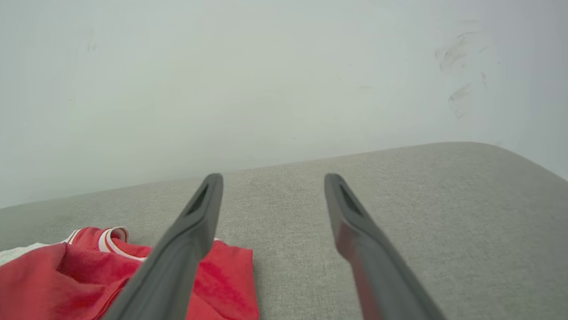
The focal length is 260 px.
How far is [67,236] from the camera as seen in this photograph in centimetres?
32.2

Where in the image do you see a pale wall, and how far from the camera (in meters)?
(251,59), 0.523 meters

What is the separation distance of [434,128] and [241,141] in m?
0.442

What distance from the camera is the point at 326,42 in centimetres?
51.6

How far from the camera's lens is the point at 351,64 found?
535 millimetres

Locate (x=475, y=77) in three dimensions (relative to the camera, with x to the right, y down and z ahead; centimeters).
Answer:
(40.2, -17.4, 55.3)

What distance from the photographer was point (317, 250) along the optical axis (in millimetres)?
248

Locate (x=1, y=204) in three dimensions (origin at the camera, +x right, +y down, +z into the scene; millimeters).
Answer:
(-813, 128, 658)

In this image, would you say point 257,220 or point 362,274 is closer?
point 362,274

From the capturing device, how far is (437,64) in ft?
1.771

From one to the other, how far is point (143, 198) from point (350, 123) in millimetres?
445

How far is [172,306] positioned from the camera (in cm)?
6.0

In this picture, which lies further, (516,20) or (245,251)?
(516,20)

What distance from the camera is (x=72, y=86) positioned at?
531mm

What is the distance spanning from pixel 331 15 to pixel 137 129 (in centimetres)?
48.1

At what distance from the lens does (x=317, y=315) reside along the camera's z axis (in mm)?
193

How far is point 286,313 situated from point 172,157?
0.511 metres

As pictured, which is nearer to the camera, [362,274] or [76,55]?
[362,274]
